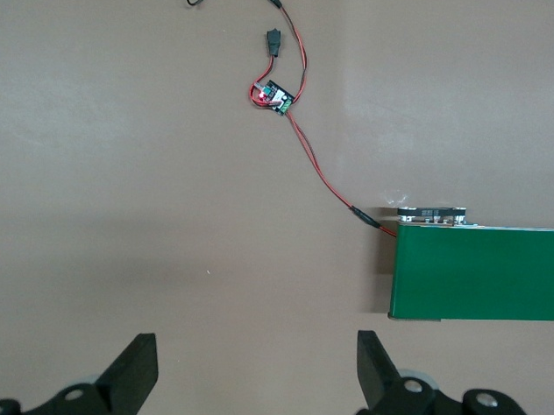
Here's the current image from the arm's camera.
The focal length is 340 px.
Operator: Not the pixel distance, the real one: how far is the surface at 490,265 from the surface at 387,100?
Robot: 12.2 in.
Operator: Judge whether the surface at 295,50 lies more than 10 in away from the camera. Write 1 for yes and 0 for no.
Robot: 1
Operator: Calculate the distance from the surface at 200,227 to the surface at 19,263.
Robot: 12.1 in.
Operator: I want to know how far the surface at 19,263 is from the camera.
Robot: 22.2 in.
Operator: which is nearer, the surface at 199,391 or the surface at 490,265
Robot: The surface at 490,265.
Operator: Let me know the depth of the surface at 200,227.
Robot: 22.4 in.
